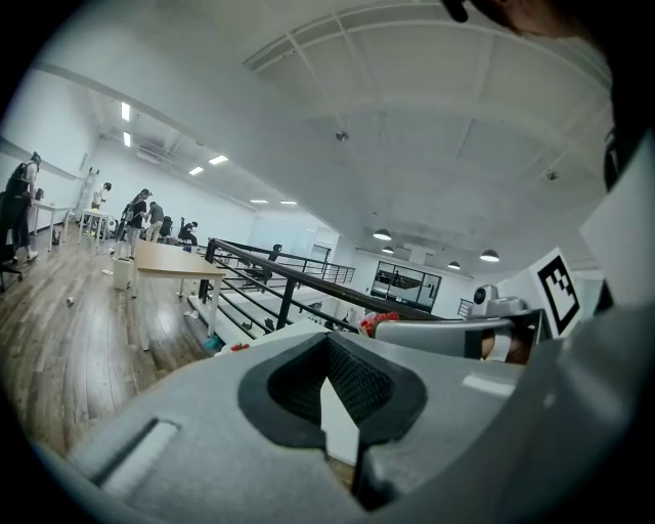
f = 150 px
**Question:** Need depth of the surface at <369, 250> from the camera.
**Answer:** about 7.929 metres

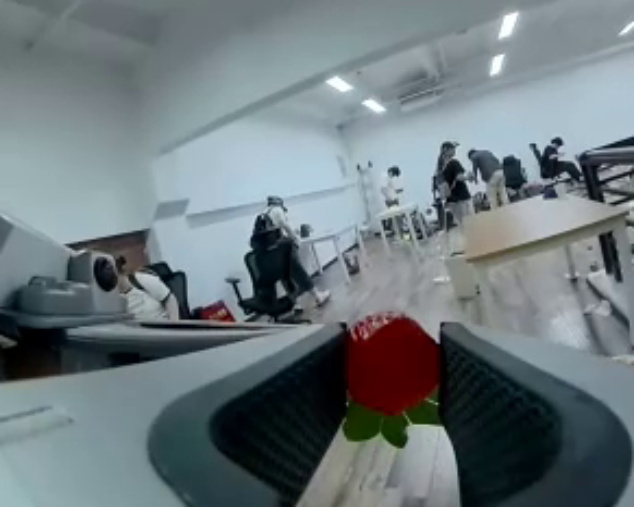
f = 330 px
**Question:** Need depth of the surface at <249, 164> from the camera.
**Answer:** about 4.657 metres

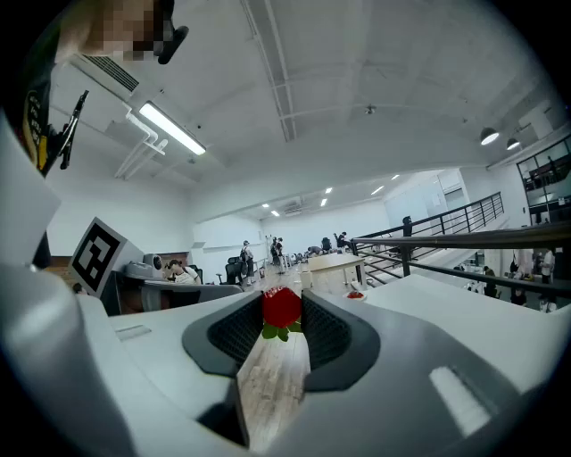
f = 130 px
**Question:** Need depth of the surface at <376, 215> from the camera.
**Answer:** about 5.171 metres

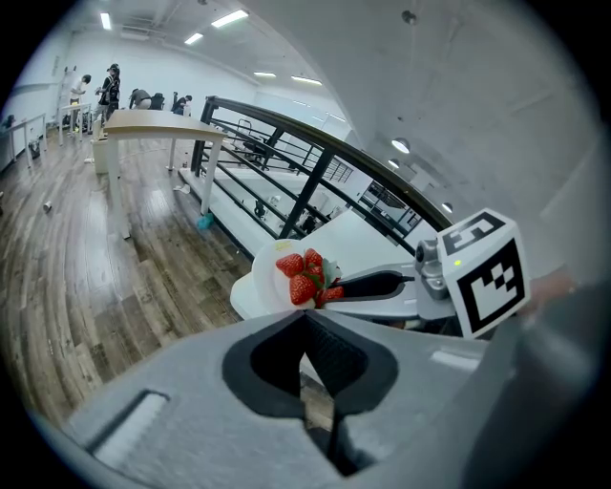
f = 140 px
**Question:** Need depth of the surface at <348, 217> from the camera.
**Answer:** about 0.543 metres

